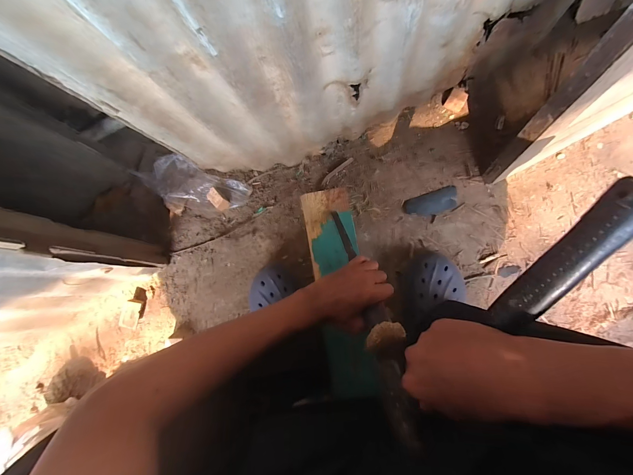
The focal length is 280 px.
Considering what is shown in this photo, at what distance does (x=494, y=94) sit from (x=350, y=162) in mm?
336

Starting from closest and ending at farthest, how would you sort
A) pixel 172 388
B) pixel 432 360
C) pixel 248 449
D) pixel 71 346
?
pixel 432 360 → pixel 172 388 → pixel 248 449 → pixel 71 346

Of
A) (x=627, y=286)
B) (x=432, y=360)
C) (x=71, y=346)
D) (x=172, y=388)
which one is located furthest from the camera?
(x=71, y=346)

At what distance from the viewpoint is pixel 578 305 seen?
0.553 meters

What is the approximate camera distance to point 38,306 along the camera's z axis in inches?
20.19

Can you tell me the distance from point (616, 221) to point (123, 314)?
2.509ft

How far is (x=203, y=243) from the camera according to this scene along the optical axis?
623mm

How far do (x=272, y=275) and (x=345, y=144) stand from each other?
325 mm

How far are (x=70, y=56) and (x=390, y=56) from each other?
0.387 meters

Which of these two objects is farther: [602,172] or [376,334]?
[602,172]

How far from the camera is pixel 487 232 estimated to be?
58.5cm

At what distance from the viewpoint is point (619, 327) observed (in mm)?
547

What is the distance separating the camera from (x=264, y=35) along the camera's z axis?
29.8cm

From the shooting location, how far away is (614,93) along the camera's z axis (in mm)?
462

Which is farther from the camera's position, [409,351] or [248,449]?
[248,449]

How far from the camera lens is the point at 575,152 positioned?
0.583 meters

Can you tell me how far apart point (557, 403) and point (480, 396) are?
0.045 m

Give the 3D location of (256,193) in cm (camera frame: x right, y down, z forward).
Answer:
(-13.8, -10.1, 64.4)

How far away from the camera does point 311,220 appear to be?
550mm

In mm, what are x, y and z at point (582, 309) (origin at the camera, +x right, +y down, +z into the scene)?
(526, 143, 552)

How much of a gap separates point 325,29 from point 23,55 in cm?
31.1

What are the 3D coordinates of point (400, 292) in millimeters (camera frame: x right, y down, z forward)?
(173, 113, 573)

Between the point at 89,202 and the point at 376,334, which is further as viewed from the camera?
the point at 89,202
